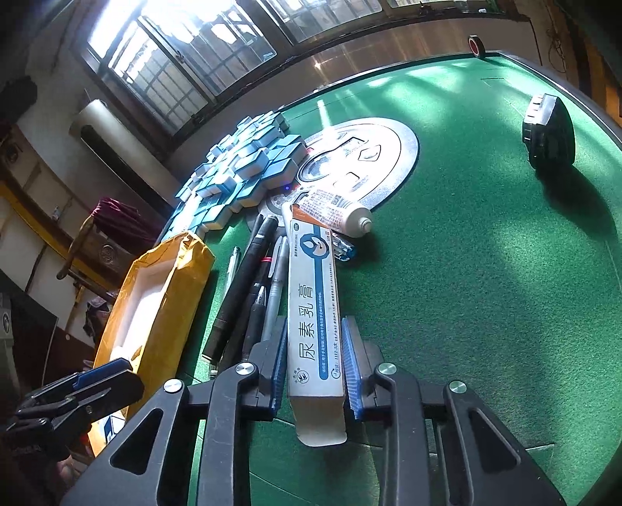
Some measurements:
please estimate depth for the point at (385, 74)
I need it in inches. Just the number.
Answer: 16.1
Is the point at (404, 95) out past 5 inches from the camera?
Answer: Yep
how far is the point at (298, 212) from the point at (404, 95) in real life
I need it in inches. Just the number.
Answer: 12.3
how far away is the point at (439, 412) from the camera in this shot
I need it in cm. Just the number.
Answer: 6.2
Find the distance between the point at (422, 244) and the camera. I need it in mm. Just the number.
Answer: 151
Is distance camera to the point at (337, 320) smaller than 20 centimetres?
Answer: Yep
